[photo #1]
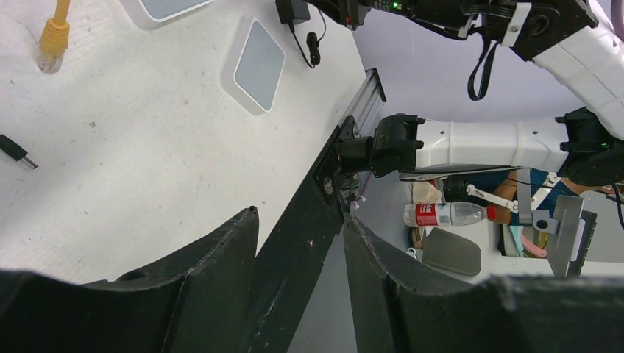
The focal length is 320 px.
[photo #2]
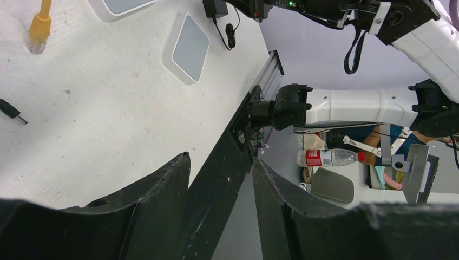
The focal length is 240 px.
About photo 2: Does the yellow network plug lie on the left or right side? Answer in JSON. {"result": "left"}
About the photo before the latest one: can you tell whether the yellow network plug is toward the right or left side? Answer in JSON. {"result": "left"}
